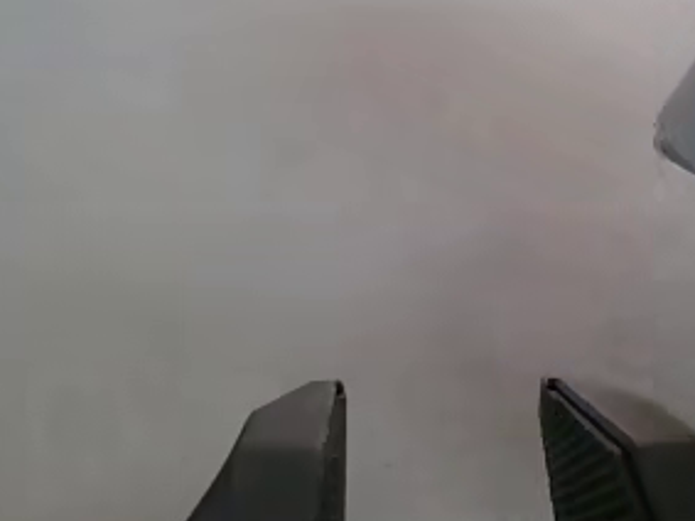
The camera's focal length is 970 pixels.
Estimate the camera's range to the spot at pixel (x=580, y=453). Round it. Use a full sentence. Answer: In camera coordinates, the spot at pixel (x=580, y=453) has a depth of 0.09 metres.
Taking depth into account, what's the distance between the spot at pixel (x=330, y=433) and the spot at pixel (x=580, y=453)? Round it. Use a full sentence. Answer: As the crow flies, the spot at pixel (x=330, y=433) to the spot at pixel (x=580, y=453) is 0.02 metres.
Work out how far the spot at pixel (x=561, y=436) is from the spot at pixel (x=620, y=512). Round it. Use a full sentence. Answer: The Euclidean distance from the spot at pixel (x=561, y=436) to the spot at pixel (x=620, y=512) measures 0.02 metres.
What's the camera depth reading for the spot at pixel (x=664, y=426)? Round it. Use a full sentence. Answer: From where the picture was taken, the spot at pixel (x=664, y=426) is about 0.08 metres away.
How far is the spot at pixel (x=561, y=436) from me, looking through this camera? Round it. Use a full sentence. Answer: The camera's distance to the spot at pixel (x=561, y=436) comes out to 0.09 metres.
